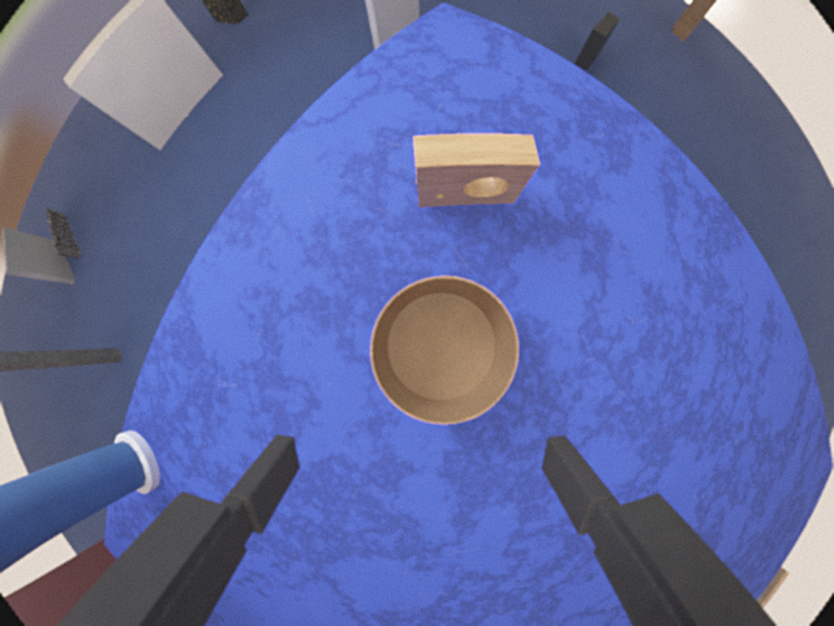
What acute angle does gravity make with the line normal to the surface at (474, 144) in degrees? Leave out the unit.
0
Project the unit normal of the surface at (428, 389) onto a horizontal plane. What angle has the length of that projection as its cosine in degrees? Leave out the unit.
89
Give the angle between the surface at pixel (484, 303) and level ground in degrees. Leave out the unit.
84
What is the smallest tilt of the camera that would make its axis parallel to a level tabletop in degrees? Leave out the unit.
87
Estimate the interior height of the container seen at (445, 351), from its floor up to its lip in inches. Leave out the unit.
2
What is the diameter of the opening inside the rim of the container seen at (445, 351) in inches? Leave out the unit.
4
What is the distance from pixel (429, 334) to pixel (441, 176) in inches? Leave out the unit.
5
